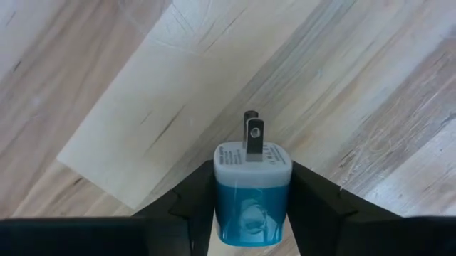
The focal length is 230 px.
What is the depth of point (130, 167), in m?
0.11
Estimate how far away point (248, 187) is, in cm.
8.2
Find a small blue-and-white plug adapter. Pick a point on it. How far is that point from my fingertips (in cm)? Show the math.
Where the fingertips would meet: at (251, 170), depth ≈ 11.0 cm
Small blue-and-white plug adapter: at (252, 162), depth ≈ 8.7 cm
Ahead = object depth − fingertip depth = 8.7 − 11.0 = -2.3 cm
Right of the fingertips ≈ -0.1 cm
Down from the fingertips ≈ -0.7 cm
Straight-line distance = √(ahead² + right² + down²) = √((-2.3)² + (-0.1)² + (-0.7)²) = 2.4 cm
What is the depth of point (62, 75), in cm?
9.5
